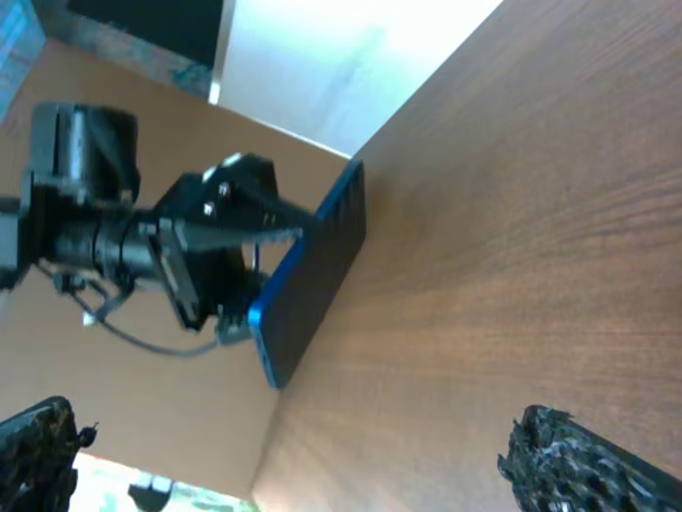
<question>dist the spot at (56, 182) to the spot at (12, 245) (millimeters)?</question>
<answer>52</answer>
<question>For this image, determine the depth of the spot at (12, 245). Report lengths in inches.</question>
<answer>11.3</answer>
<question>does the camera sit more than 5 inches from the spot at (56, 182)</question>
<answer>Yes</answer>
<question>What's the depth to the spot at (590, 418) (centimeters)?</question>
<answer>29.3</answer>
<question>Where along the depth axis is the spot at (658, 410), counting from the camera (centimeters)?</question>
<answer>25.9</answer>
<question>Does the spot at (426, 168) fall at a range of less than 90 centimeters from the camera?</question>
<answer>Yes</answer>
